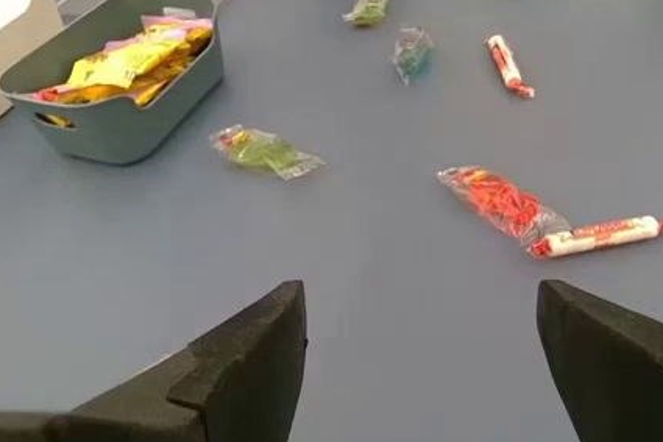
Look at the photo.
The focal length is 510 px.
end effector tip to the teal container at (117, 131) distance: 12 inches
